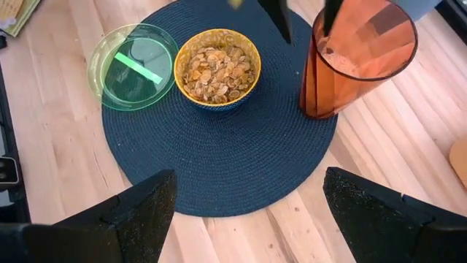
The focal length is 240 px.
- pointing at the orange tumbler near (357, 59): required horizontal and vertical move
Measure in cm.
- right 14.1 cm and up 3.9 cm
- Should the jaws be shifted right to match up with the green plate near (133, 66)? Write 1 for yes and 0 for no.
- 0
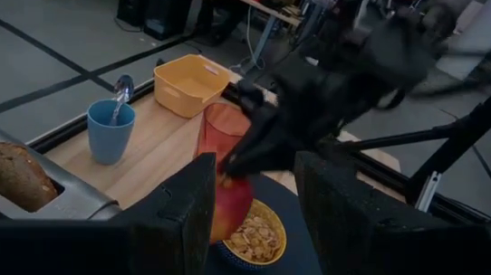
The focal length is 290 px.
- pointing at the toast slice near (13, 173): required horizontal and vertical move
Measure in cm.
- left 20.9 cm and down 8.3 cm
